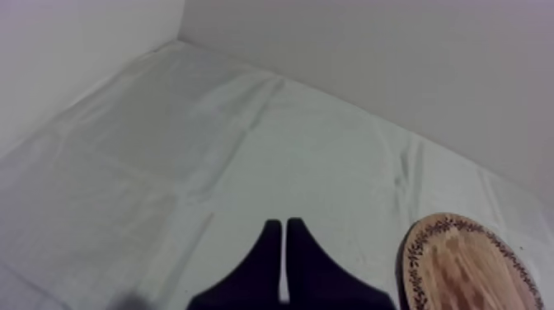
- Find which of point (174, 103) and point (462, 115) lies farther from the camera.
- point (462, 115)
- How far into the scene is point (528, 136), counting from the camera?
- 0.540 m
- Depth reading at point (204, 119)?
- 0.470 m
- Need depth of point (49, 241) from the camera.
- 0.260 m
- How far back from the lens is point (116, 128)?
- 0.409 m
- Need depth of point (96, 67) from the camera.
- 0.461 m
